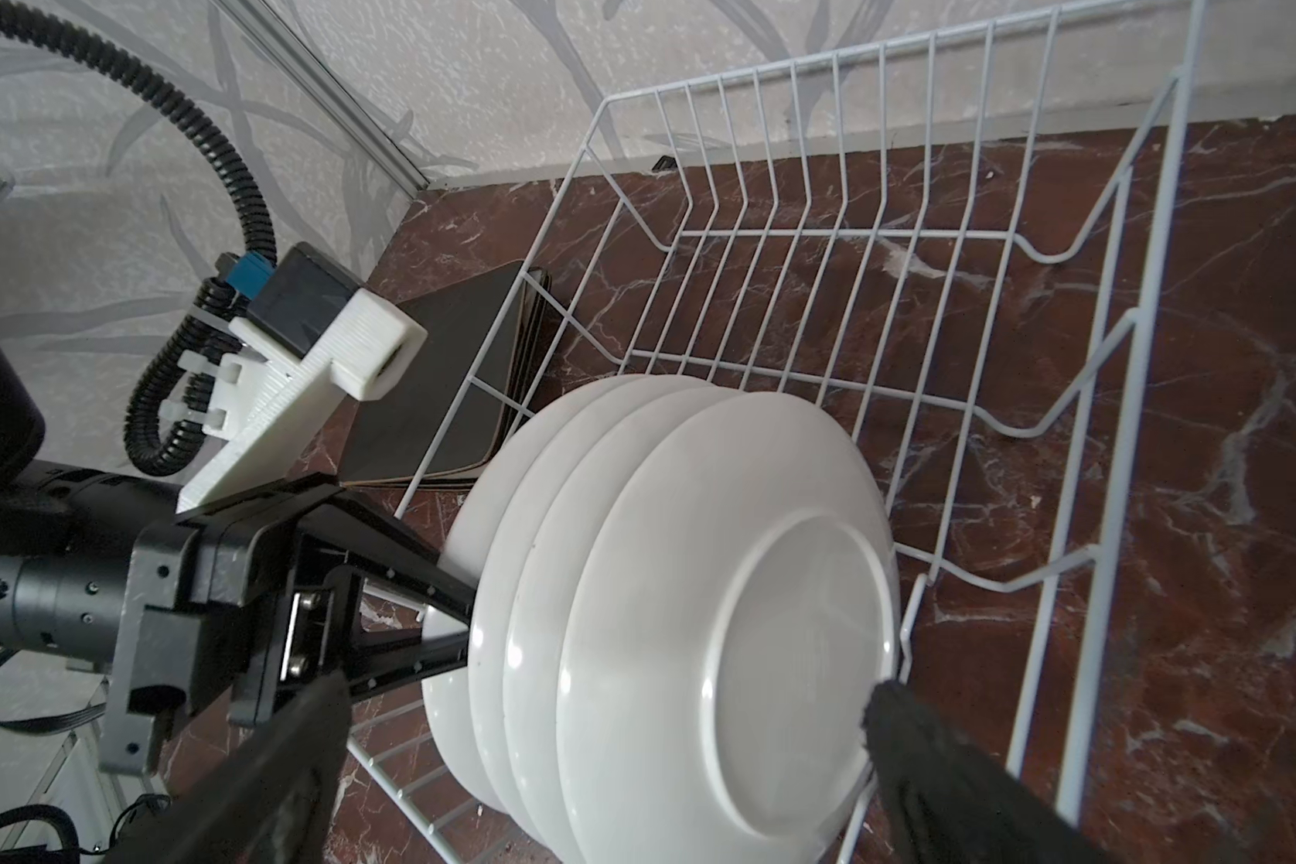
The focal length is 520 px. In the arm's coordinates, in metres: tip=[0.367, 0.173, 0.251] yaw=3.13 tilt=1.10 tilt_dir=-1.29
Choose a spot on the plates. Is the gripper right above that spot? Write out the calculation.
Plates: at (679, 578)
Going straight down, the gripper lands at: (750, 723)
Error right in the image ≈ -0.006 m
Error up in the image ≈ 0.037 m
Image right, in the arm's axes = (cos(yaw), sin(yaw)) = (cos(3.13), sin(3.13)) = (-1.000, 0.012)
Image up, in the arm's axes = (-sin(yaw), cos(yaw)) = (-0.012, -1.000)
Move = error right * image right + error up * image up = -0.006 * (-1.000, 0.012) + 0.037 * (-0.012, -1.000) = (0.006, -0.037) m
New position = tip + move = (0.367, 0.173) + (0.006, -0.037) = (0.373, 0.136) m
Length of the move = sqrt(0.006^2 + (-0.037)^2) = 0.037 m
Lined up (within 0.02 m)? 0.037 >= 0.02, so no
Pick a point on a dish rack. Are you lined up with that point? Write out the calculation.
Dish rack: at (840, 232)
Going straight down, the gripper lands at: (750, 723)
Error right in the image ≈ 0.084 m
Error up in the image ≈ 0.304 m
Image right, in the arm's axes = (cos(yaw), sin(yaw)) = (cos(3.13), sin(3.13)) = (-1.000, 0.012)
Image up, in the arm's axes = (-sin(yaw), cos(yaw)) = (-0.012, -1.000)
Move = error right * image right + error up * image up = 0.084 * (-1.000, 0.012) + 0.304 * (-0.012, -1.000) = (-0.088, -0.303) m
New position = tip + move = (0.367, 0.173) + (-0.088, -0.303) = (0.279, -0.130) m
Length of the move = sqrt((-0.088)^2 + (-0.303)^2) = 0.316 m
Lined up (within 0.02 m)? 0.316 >= 0.02, so no
